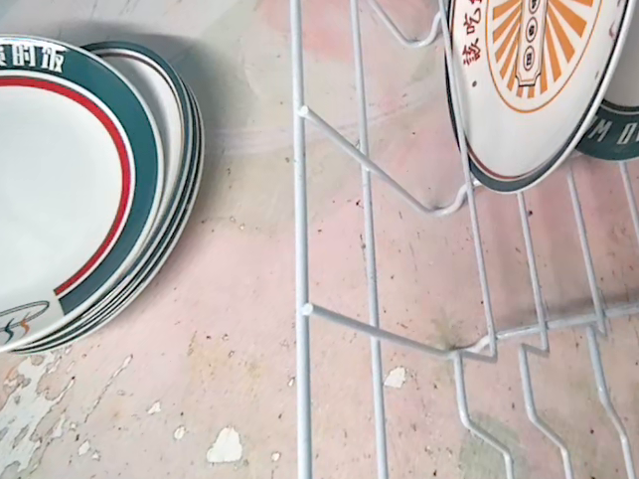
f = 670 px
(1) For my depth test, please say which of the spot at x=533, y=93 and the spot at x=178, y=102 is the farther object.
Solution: spot at x=178, y=102
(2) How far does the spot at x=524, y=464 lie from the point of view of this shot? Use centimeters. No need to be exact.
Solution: 30
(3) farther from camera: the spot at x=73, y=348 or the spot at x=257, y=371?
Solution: spot at x=73, y=348
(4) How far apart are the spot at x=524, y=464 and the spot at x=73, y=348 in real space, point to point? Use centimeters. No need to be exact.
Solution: 29
